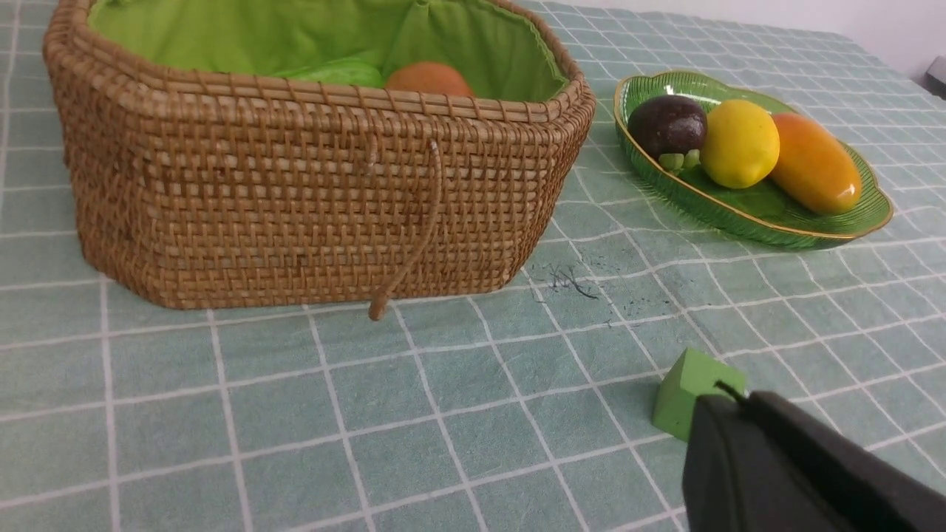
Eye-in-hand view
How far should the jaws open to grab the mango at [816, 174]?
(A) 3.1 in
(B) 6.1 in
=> A
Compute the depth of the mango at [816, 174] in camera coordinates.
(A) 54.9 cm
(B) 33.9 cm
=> A
